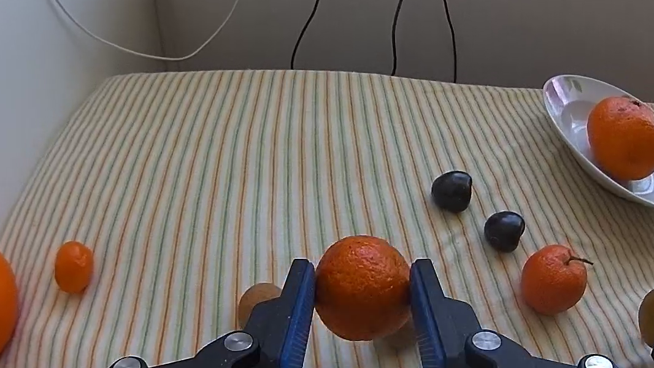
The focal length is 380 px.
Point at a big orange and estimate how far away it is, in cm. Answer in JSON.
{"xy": [361, 275], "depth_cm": 11.5}
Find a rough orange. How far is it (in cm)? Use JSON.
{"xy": [626, 134], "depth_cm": 22.9}
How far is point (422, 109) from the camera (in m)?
0.300
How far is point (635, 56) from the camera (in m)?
0.501
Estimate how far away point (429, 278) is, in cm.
10.4
